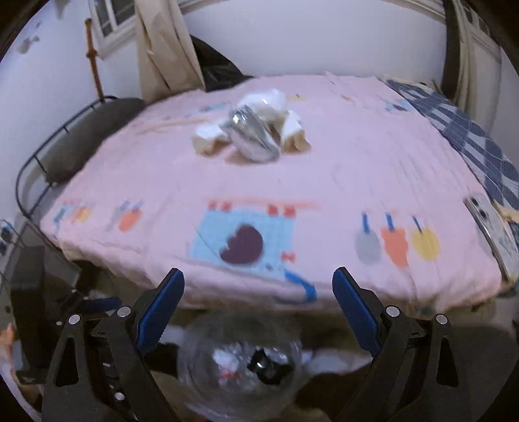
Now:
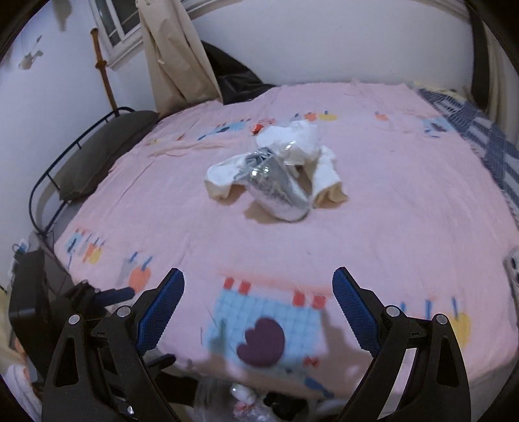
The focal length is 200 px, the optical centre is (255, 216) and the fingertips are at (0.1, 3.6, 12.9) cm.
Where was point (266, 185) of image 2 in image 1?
[245, 132]
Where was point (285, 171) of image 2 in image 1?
[260, 123]
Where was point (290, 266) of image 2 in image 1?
[264, 189]
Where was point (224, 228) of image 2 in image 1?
[209, 171]
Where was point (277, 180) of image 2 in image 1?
[253, 129]
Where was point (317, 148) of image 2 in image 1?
[284, 108]
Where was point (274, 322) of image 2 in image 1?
[253, 229]
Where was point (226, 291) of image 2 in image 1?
[210, 211]
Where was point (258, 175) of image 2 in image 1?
[239, 123]
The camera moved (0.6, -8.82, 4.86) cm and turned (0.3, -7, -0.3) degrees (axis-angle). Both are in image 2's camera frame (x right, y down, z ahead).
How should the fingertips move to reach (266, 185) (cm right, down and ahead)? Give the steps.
Same point in image 1: (245, 132)
Lens distortion: too large to triangulate
Estimated depth: about 21.9 cm
Right of the camera = (x - centre x) * depth / focal length = (266 - 255) * 21.9 / 200 = 1.2 cm
Down from the camera = (y - centre y) * depth / focal length = (185 - 216) * 21.9 / 200 = -3.4 cm
From the fingertips = (right, down, depth) - fingertips = (1.2, -3.4, 21.9) - (0.1, 3.6, 12.9) = (1.1, -7.0, 9.0) cm
Would the fingertips close on that exact spot? no
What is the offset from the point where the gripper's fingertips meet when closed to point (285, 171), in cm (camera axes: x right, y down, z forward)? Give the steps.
Same point in image 1: (260, 123)
Lens distortion: too large to triangulate
Estimated depth: about 22.8 cm
Right of the camera: about 3.5 cm
Down from the camera: about -5.3 cm
From the fingertips = (right, down, depth) - fingertips = (3.5, -5.3, 22.8) - (0.1, 3.6, 12.9) = (3.4, -8.9, 9.9) cm
Would the fingertips close on that exact spot? no
